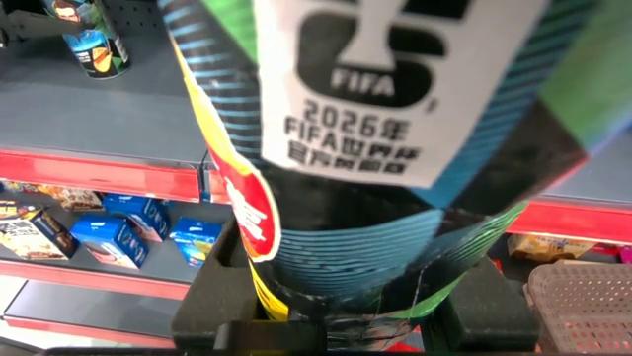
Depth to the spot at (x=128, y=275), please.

That's 68.8 cm.

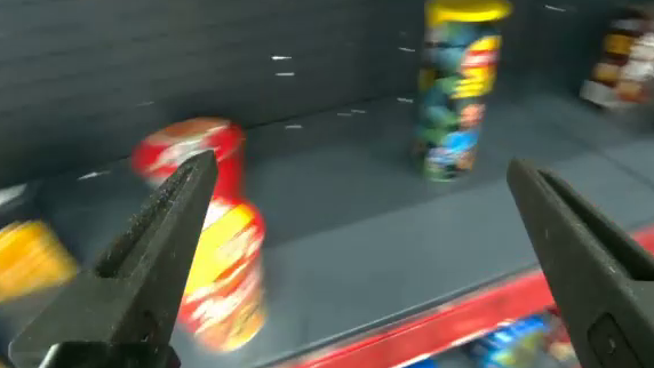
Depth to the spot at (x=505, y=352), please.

That's 59.3 cm.

